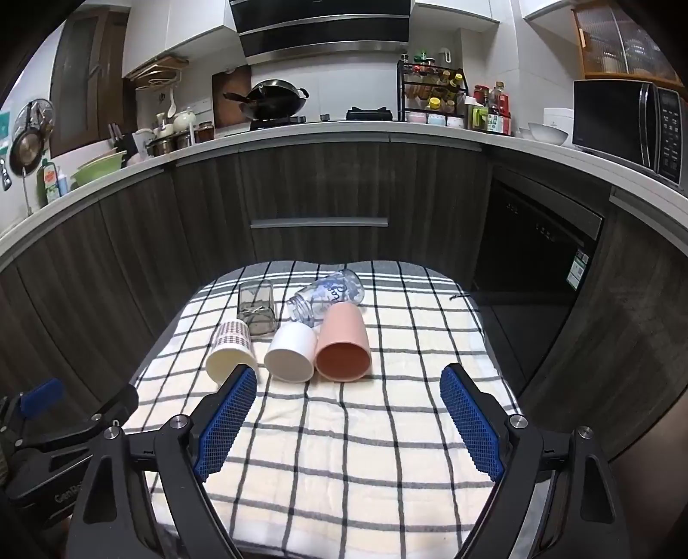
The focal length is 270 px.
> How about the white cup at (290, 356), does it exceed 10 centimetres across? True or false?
false
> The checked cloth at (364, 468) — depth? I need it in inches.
About 9.8 inches from the camera.
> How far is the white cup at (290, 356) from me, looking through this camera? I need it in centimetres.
Maybe 32.3 centimetres.
